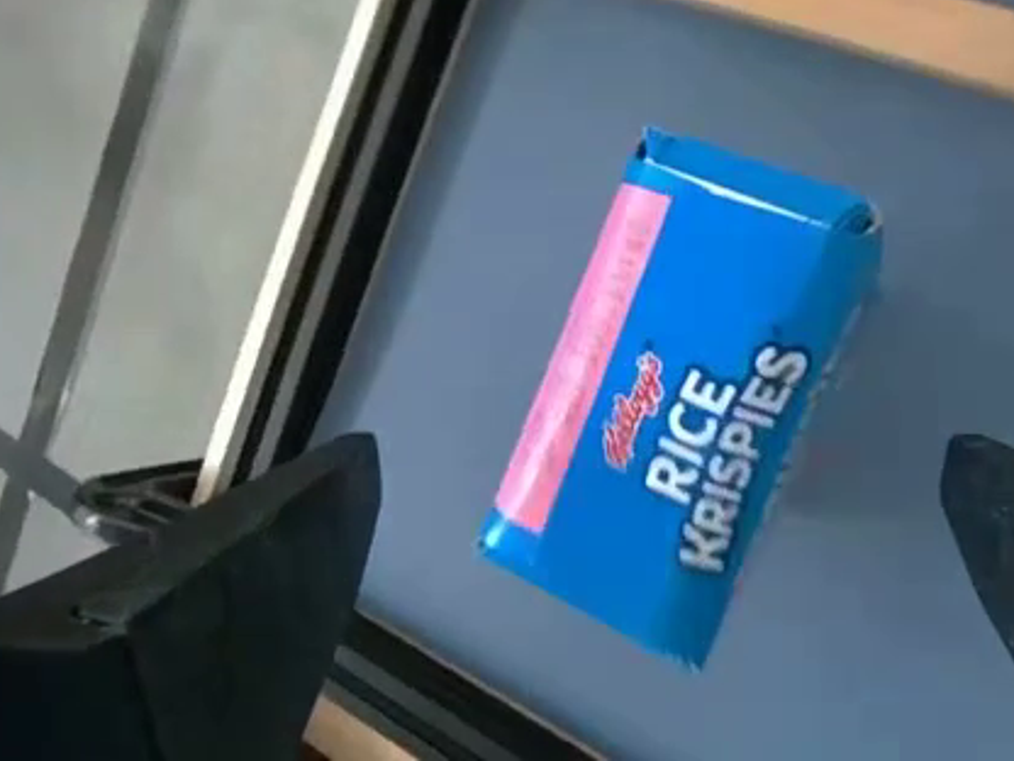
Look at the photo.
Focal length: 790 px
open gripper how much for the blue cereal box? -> 1.5 inches
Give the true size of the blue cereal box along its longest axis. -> 2.8 inches
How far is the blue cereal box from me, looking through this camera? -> 4.5 inches
